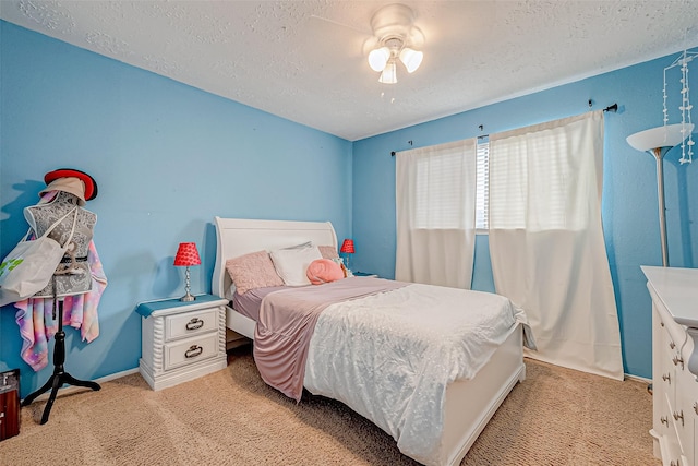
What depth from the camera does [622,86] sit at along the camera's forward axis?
250cm

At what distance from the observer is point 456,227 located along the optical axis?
3.40 meters

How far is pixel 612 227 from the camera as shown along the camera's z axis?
256 cm

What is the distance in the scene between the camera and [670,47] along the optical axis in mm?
2227

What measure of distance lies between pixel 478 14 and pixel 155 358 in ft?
10.8

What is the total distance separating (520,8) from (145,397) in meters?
3.61

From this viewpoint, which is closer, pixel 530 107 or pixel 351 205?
pixel 530 107

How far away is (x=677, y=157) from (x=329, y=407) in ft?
10.5

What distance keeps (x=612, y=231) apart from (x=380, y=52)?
243 cm

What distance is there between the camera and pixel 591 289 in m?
2.58

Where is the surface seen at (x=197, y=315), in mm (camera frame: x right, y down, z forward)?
(-1267, 695, 2510)

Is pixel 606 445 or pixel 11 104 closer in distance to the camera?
pixel 606 445

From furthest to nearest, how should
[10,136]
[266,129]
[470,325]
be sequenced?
[266,129] > [10,136] > [470,325]

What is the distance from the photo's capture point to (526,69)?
2514 mm

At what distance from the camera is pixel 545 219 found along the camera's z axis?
2832 mm

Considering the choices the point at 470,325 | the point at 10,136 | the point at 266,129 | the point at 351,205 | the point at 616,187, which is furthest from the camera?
the point at 351,205

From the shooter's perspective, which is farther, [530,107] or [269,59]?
[530,107]

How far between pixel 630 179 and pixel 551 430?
2.09m

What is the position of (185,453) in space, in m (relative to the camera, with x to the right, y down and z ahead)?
(-0.88, 1.19, 1.61)

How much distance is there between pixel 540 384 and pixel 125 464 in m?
2.79

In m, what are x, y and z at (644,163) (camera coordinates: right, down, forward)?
(2.39, -0.57, 2.43)

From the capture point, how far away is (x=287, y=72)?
102 inches

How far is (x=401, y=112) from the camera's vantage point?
3.48 metres
